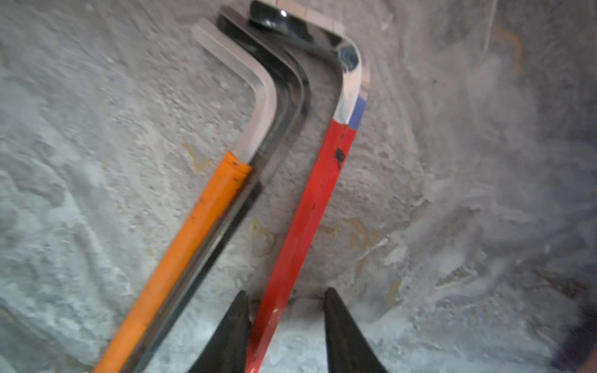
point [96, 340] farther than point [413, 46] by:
2.5 cm.
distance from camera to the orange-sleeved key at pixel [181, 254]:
9.2 cm.
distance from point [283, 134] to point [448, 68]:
6.9 cm.
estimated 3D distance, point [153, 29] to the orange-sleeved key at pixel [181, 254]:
8.6 cm.
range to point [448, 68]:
8.1 cm.
